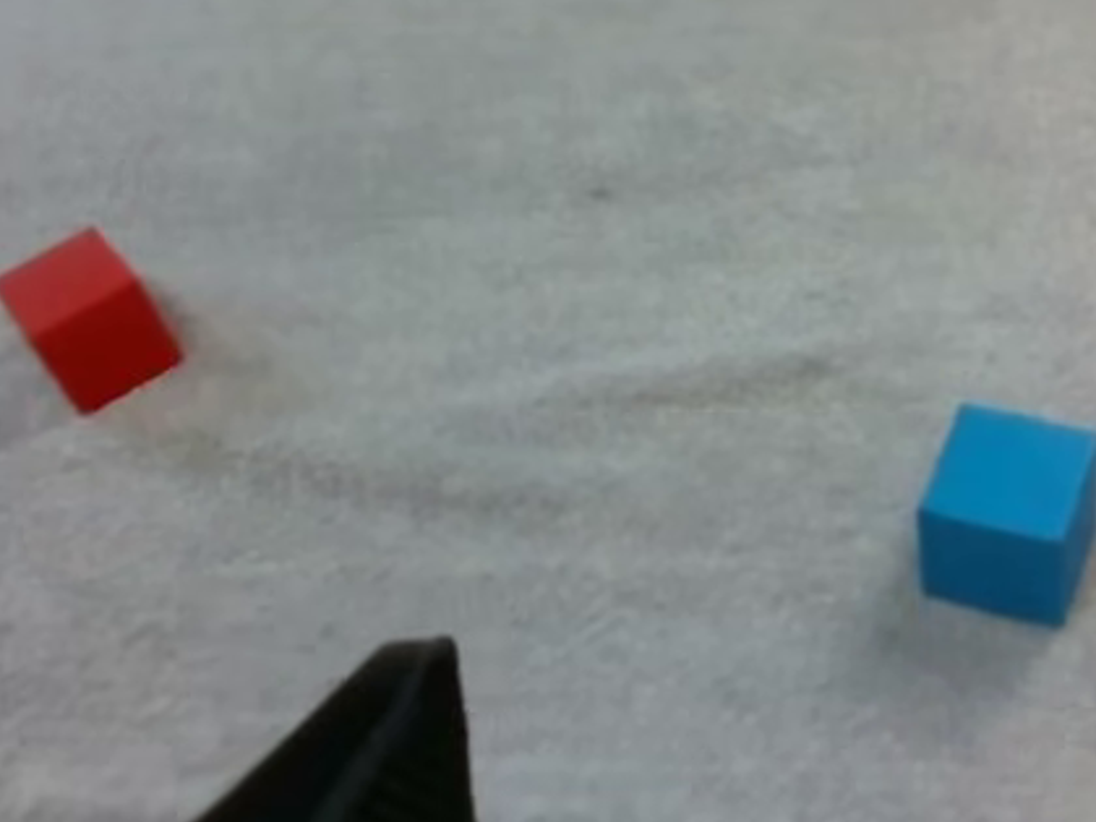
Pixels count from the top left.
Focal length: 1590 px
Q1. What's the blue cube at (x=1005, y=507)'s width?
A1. 50 millimeters

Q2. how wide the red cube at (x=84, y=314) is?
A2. 40 millimeters

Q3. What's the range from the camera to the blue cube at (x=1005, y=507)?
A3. 420 millimeters

